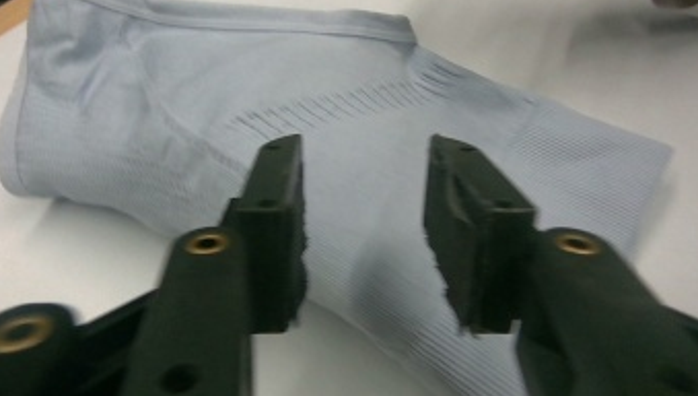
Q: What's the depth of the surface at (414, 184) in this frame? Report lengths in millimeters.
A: About 181 millimetres.
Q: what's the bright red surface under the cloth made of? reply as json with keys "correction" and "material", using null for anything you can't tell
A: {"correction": "the surface under the cloth is white, not bright red", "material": null}
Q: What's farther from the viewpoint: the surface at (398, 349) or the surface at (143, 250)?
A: The surface at (143, 250).
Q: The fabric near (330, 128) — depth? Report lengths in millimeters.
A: About 198 millimetres.
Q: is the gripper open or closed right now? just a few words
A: it's open
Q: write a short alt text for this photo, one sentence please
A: Two black gripper fingers hover over a piece of light blue-grey fabric lying on a white surface.
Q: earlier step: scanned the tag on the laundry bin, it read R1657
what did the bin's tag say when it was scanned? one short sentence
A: The laundry bin's tag read R1657.
